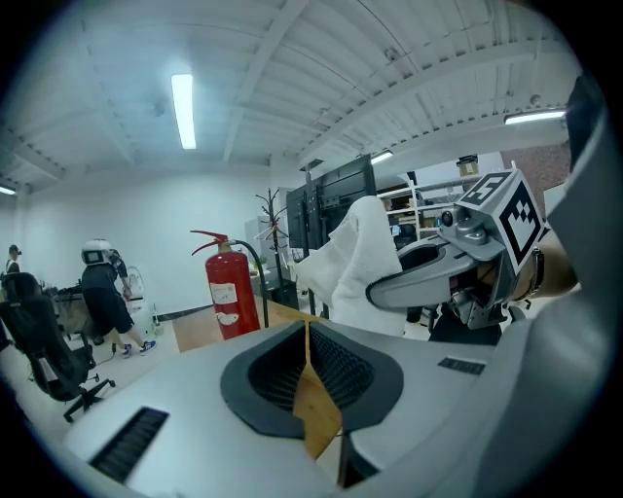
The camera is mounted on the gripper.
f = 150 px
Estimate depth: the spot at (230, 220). 2.47 m
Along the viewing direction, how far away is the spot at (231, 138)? 1.83 m
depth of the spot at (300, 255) 2.58 m
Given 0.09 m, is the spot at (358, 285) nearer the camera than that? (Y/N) N
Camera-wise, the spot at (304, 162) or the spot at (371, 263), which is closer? the spot at (371, 263)
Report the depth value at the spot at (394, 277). 0.12 m
